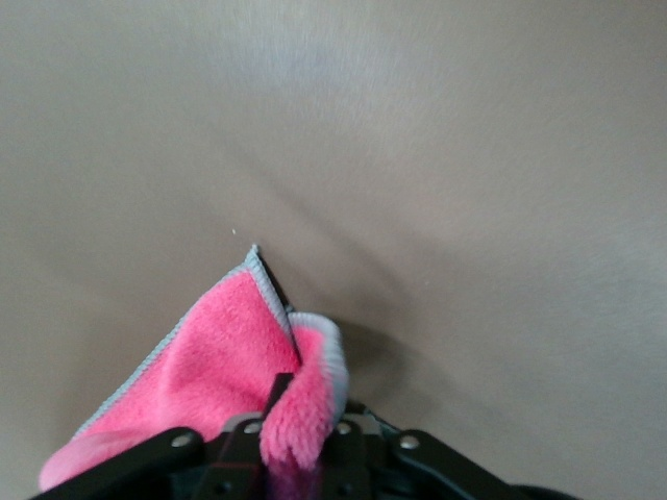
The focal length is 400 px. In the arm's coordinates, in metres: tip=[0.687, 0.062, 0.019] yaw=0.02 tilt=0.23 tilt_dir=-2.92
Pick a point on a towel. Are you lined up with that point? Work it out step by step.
Towel: at (224, 369)
Where the gripper would land: (323, 373)
Offset right in the image ≈ -0.033 m
Offset up in the image ≈ 0.014 m
Image right, in the arm's axes = (cos(yaw), sin(yaw)) = (cos(0.02), sin(0.02)) = (1.000, 0.020)
Image up, in the arm's axes = (-sin(yaw), cos(yaw)) = (-0.020, 1.000)
Move = offset right × image right + offset up × image up = -0.033 × (1.000, 0.020) + 0.014 × (-0.020, 1.000) = (-0.033, 0.013) m
New position = tip + move = (0.687, 0.062) + (-0.033, 0.013) = (0.654, 0.075) m
Distance to move = √((-0.033)² + 0.013²) = 0.035 m
Lined up (within 0.02 m)? 0.035 ≥ 0.02, so no
